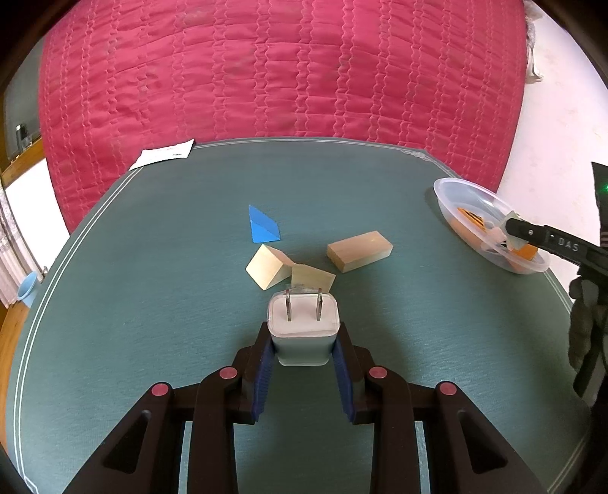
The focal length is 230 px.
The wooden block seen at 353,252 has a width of 0.029 metres.
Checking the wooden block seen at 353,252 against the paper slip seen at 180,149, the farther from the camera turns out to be the paper slip.
